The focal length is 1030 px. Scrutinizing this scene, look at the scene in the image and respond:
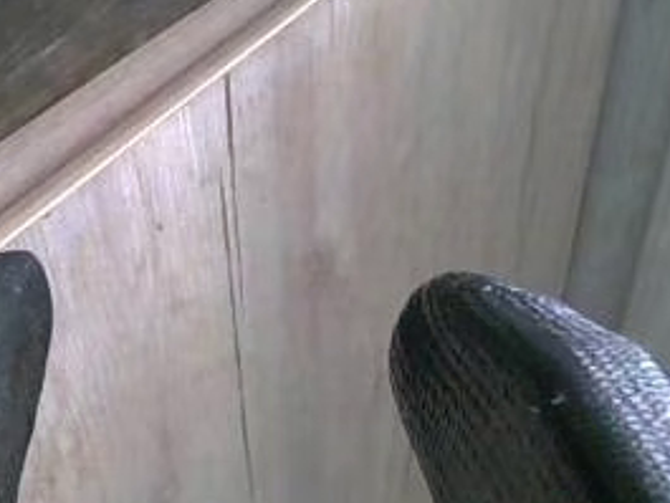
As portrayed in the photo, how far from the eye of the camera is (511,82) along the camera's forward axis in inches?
17.41

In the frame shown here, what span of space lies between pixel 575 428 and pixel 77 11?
166 millimetres

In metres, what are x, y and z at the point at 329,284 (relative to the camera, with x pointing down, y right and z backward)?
(0.011, -0.003, -0.367)

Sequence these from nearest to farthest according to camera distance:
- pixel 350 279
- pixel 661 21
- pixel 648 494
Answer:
pixel 648 494
pixel 350 279
pixel 661 21

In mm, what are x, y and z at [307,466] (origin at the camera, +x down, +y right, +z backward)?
(85, -12, -417)

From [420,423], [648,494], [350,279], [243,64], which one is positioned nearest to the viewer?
[648,494]

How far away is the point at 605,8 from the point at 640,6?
0.061 m

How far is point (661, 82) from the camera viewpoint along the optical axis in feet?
1.944

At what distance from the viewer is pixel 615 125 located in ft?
2.039

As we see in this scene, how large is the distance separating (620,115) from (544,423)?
56.8cm

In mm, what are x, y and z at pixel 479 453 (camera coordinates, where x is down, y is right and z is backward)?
(16, 11, -85)

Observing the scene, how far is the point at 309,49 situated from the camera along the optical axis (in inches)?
11.50

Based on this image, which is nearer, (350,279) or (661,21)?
(350,279)

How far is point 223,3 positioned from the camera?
0.255m

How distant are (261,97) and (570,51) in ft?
0.821

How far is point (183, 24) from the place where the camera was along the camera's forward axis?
0.244m

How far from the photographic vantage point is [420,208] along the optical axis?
41.3 cm

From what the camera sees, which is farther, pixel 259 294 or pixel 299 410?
pixel 299 410

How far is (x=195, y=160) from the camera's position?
0.265 metres

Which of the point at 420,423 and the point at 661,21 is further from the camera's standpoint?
the point at 661,21

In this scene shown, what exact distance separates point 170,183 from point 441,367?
177 mm

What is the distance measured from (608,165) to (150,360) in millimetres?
418

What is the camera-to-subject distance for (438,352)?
0.307 feet
